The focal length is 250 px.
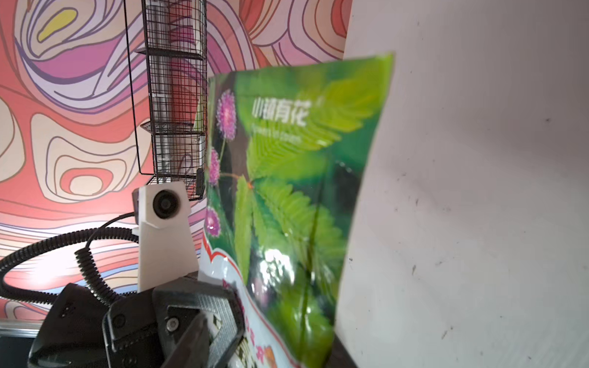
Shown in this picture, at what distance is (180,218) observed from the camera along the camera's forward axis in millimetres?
190

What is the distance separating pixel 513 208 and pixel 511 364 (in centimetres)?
9.0

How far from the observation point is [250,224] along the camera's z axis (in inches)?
3.55

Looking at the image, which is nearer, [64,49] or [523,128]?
[523,128]

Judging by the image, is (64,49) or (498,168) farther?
(64,49)

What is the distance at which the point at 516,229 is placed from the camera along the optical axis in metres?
0.178

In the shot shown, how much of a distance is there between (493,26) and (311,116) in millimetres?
223

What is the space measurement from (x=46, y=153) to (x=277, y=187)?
0.705m

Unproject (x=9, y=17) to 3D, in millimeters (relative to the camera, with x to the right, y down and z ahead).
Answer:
(-561, -308, 414)

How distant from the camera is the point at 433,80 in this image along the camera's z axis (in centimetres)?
26.2

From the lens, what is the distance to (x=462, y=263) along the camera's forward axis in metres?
0.212

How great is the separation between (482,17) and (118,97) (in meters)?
0.596

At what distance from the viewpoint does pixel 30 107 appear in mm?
462

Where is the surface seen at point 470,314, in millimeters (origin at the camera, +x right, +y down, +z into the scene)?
(129, 91, 203)

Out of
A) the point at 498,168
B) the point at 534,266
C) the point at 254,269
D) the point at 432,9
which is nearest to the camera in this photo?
the point at 254,269

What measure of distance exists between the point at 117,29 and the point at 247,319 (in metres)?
0.597

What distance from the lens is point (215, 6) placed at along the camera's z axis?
49.3cm

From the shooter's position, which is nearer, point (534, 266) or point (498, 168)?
point (534, 266)

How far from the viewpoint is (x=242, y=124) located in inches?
3.51

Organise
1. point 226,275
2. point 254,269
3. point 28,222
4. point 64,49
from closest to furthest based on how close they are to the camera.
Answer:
1. point 254,269
2. point 226,275
3. point 64,49
4. point 28,222

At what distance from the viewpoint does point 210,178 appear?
4.62 inches

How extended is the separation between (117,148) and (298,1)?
0.493 m

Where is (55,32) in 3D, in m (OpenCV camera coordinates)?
(-0.481, -0.284, 0.436)
